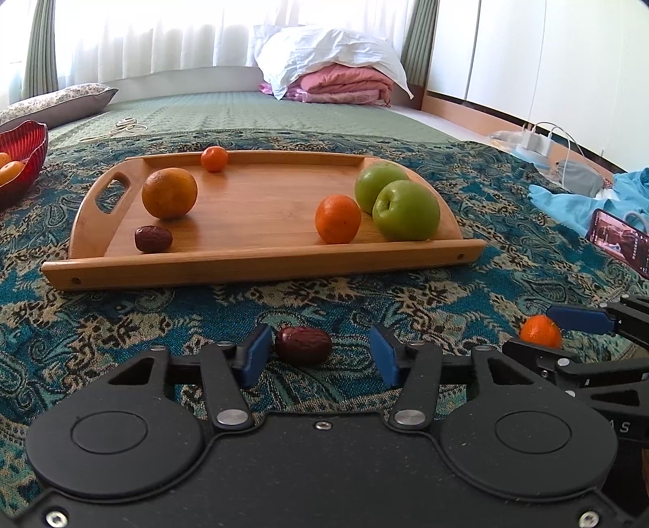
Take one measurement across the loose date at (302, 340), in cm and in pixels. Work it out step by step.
Actual span ≈ 2.2 cm
Edges: (301, 366), (304, 326)
Apparent span = √((304 - 301)² + (366 - 326)²) = 40 px
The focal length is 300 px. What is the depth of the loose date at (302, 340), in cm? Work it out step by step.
Depth = focal length · actual span / apparent span = 300 · 2.2 / 40 = 16.5 cm
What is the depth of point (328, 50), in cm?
117.3
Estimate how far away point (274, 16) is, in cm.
124.0
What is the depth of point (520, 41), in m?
0.828
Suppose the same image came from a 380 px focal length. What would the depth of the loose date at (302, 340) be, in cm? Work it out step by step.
Depth = focal length · actual span / apparent span = 380 · 2.2 / 40 = 20.9 cm
